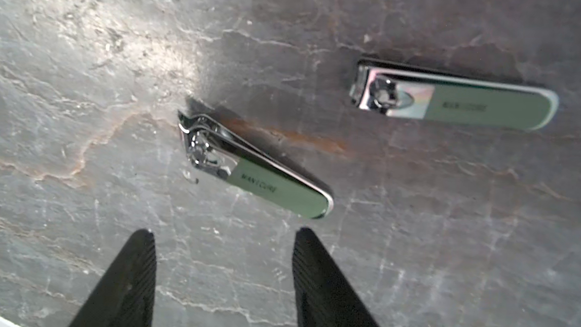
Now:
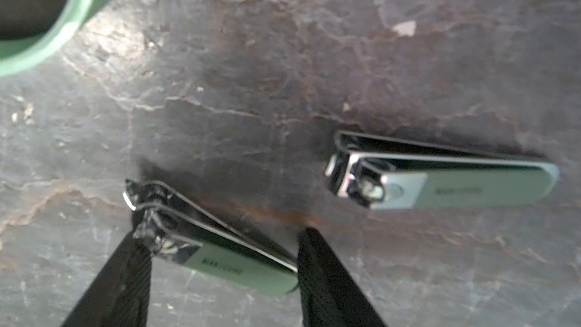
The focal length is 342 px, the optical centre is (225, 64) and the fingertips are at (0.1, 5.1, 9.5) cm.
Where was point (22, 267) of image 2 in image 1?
[98, 186]
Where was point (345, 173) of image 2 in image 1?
[364, 89]
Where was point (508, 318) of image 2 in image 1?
[530, 260]
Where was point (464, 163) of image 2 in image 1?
[468, 83]
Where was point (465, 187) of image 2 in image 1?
[469, 103]
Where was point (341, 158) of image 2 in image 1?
[362, 76]
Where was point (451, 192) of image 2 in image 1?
[457, 106]
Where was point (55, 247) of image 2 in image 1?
[126, 166]
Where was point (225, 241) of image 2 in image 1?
[265, 160]
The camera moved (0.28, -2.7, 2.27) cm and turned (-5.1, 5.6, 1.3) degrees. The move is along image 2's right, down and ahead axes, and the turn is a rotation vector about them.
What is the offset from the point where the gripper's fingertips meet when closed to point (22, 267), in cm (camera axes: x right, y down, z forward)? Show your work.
In image 1: (98, 186)
Lens distortion: small
Corrected for the turn = (98, 186) rotated by (5.1, -5.6, -1.3) degrees = (65, 160)
Parallax in y = 160 - 267 = -107 px
Pixels from centre = 160 - 64 = 96 px
Depth = (focal length × move down - pixels from centre × move ahead) / parallax = (342 × (-2.7) - 96 × 2.27) / (-107) = (-923.4 - 217.92) / (-107) = -1141.32 / (-107) = 10.7 cm
Right of the camera ≈ -6.4 cm
Down from the camera ≈ 5.9 cm
Offset = (right, down, depth) - fingertips = (-6.4, 5.9, 10.7) - (0.1, 5.1, 9.5) = (-6.5, 0.8, 1.2) cm
If I closed now, would that point be between the fingertips? no
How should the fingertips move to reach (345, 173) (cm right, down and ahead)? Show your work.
In image 1: (364, 89)
Lens distortion: small
Corrected for the turn = (364, 89) rotated by (5.1, -5.6, -1.3) degrees = (326, 55)
Parallax in y = 55 - 173 = -118 px
Pixels from centre = 55 - 64 = -9 px
Depth = (focal length × move down - pixels from centre × move ahead) / parallax = (342 × (-2.7) - (-9) × 2.27) / (-118) = (-923.4 - (-20.43)) / (-118) = -902.97 / (-118) = 7.7 cm
Right of the camera = (x - centre x) × depth / focal length = (345 - 225) × 7.7 / 342 = 2.7 cm
Down from the camera = (y - centre y) × depth / focal length = (173 - 64) × 7.7 / 342 = 2.5 cm
Offset = (right, down, depth) - fingertips = (2.7, 2.5, 7.7) - (0.1, 5.1, 9.5) = (2.6, -2.6, -1.8) cm
If I closed now, would that point be between the fingertips? no
